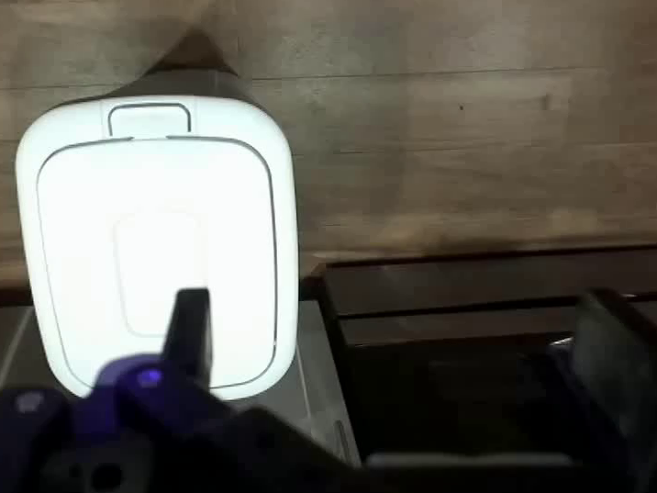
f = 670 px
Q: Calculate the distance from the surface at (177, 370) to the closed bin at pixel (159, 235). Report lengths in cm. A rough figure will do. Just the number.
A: 64
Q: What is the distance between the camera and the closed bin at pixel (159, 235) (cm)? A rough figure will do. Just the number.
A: 74
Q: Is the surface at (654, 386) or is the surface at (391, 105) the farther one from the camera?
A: surface at (391, 105)
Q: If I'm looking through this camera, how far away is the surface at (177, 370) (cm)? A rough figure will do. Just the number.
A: 12
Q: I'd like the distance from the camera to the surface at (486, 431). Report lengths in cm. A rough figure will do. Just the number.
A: 89
